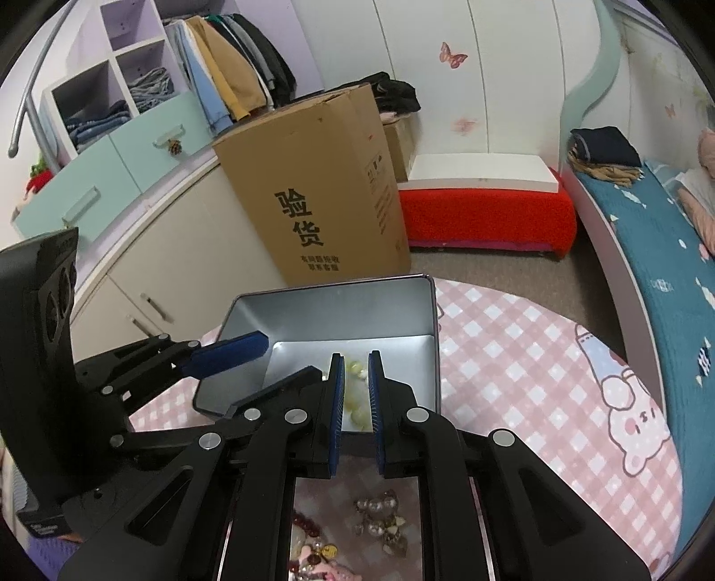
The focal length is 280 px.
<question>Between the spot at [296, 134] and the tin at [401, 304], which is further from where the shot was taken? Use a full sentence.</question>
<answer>Of the tin at [401, 304] and the spot at [296, 134], the more distant from the viewpoint is the spot at [296, 134].</answer>
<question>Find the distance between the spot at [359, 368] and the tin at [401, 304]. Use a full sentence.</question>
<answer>Going straight from the spot at [359, 368] to the tin at [401, 304] covers 55 mm.</answer>
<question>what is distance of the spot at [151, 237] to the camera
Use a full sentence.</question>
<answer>The depth of the spot at [151, 237] is 601 mm.</answer>
